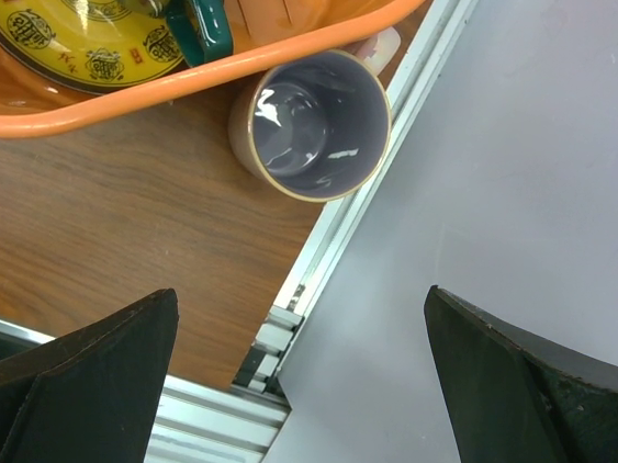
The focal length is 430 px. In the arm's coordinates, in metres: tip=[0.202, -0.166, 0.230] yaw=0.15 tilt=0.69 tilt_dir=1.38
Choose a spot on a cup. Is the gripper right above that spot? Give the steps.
Cup: at (311, 126)
Going straight down, the gripper lands at: (231, 206)
Gap right in the image ≈ 0.065 m
Gap up in the image ≈ 0.065 m
Image right, in the arm's axes = (cos(yaw), sin(yaw)) = (cos(0.15), sin(0.15)) = (0.989, 0.149)
Image up, in the arm's axes = (-sin(yaw), cos(yaw)) = (-0.149, 0.989)
Move = gap right * image right + gap up * image up = 0.065 * (0.989, 0.149) + 0.065 * (-0.149, 0.989) = (0.055, 0.074) m
Goal = tip + move = (0.202, -0.166) + (0.055, 0.074) = (0.257, -0.092) m
Distance to move = sqrt(0.055^2 + 0.074^2) = 0.092 m
Lined up (within 0.02 m)? 0.092 >= 0.02, so no
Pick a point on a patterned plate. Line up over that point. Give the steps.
Patterned plate: at (59, 24)
Going straight down, the gripper lands at: (231, 206)
Gap right in the image ≈ -0.106 m
Gap up in the image ≈ 0.123 m
Image right, in the arm's axes = (cos(yaw), sin(yaw)) = (cos(0.15), sin(0.15)) = (0.989, 0.149)
Image up, in the arm's axes = (-sin(yaw), cos(yaw)) = (-0.149, 0.989)
Move = gap right * image right + gap up * image up = -0.106 * (0.989, 0.149) + 0.123 * (-0.149, 0.989) = (-0.123, 0.106) m
Goal = tip + move = (0.202, -0.166) + (-0.123, 0.106) = (0.079, -0.060) m
Distance to move = sqrt((-0.123)^2 + 0.106^2) = 0.162 m
Lined up before the move (within 0.02 m)? 0.162 >= 0.02, so no
